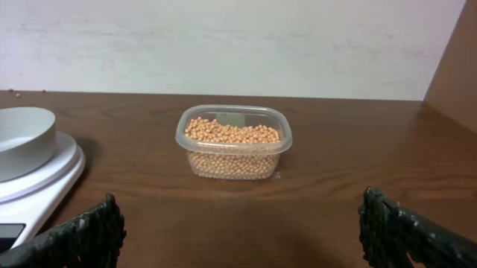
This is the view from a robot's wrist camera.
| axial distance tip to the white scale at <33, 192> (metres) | 0.154 |
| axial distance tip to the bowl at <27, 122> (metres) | 0.236 |
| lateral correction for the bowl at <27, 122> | left |
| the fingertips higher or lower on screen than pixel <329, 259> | higher |
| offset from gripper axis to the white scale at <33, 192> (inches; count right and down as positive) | (-9.4, 4.3) |
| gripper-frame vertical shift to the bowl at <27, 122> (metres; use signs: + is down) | 0.054 |
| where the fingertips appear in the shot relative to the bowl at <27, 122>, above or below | below |
